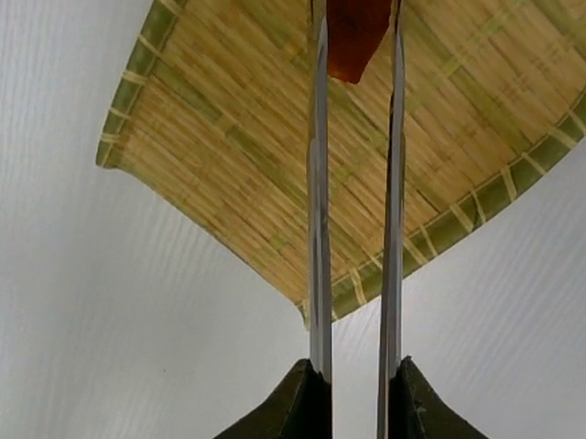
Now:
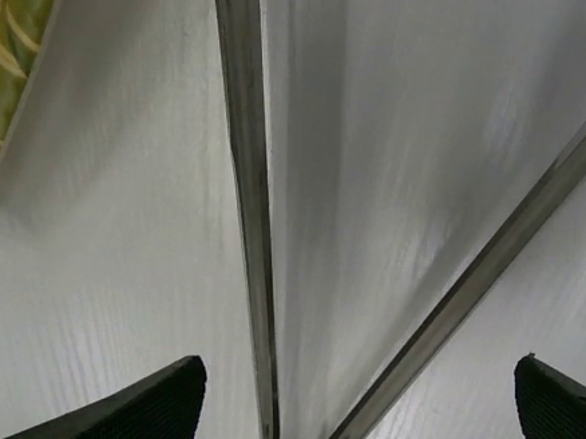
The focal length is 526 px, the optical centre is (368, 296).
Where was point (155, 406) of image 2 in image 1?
on the gripper
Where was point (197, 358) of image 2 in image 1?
on the gripper
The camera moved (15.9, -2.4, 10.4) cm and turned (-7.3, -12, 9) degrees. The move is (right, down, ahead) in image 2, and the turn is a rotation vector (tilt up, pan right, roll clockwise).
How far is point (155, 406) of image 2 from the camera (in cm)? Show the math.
Match in image 1: it moves with the camera, so can't triangulate
Depth by eye ~ 11.6 cm
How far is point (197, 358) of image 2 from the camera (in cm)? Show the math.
Match in image 1: it moves with the camera, so can't triangulate
Depth by eye ~ 14.5 cm
